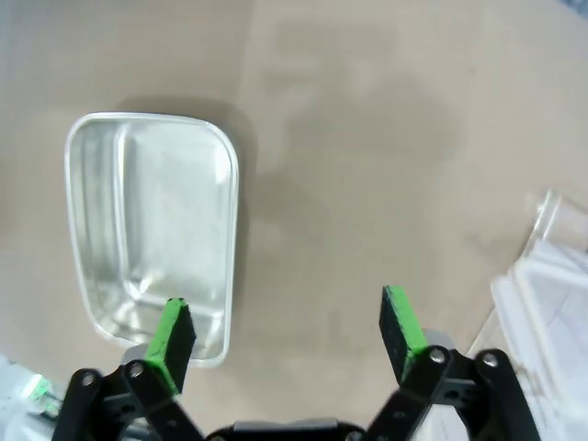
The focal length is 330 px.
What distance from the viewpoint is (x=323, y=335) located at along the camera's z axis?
0.963 feet

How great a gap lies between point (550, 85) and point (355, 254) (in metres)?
0.215

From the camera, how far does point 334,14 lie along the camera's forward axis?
0.637 feet

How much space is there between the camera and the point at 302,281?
273 millimetres

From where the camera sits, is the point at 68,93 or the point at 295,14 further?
the point at 68,93

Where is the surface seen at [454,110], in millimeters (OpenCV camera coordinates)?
(114, -83, 211)

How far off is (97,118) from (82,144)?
0.032 metres

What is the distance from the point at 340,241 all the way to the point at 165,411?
7.84 inches

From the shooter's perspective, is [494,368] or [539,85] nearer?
[494,368]

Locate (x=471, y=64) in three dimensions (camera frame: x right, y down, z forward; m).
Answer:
(0.127, -0.116, 0.197)

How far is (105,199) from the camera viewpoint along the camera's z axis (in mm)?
261

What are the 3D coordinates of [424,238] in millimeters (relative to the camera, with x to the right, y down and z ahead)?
(102, 9, 250)

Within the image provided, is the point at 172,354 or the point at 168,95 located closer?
the point at 172,354

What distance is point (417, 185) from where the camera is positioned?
23.5 cm

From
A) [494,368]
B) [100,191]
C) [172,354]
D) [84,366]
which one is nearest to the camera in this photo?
[494,368]

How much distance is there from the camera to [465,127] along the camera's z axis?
0.215m

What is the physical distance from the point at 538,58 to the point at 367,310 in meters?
0.256

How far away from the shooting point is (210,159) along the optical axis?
241 mm

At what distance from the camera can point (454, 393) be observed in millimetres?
89

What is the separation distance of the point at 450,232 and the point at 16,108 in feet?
1.373

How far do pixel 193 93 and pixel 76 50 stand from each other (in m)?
0.123

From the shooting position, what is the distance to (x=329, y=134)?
22.7cm

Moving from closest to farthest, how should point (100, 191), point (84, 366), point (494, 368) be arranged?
point (494, 368) < point (100, 191) < point (84, 366)
